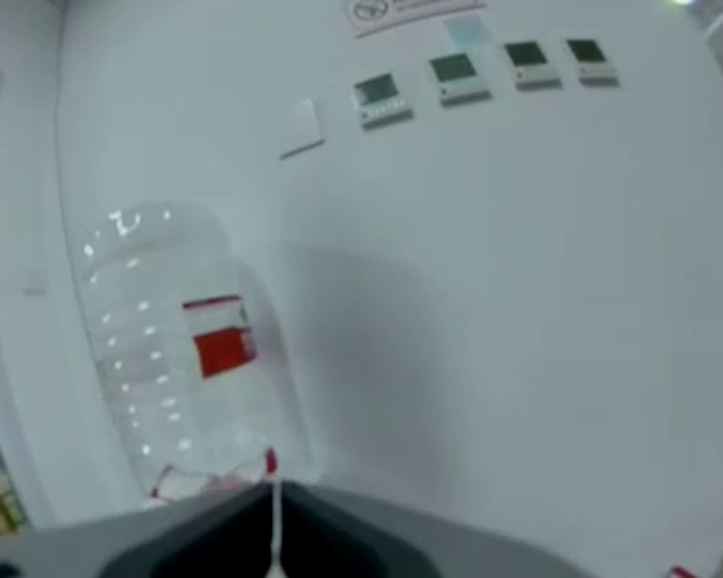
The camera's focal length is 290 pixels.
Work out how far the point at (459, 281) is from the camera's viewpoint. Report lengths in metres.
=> approximately 0.456 m
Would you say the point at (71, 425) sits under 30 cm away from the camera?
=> no
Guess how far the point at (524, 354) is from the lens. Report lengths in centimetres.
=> approximately 43.6 cm
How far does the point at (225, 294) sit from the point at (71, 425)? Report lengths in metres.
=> approximately 0.907 m
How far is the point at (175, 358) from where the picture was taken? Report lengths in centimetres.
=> approximately 27.9 cm
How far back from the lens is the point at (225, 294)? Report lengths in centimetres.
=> approximately 35.6 cm
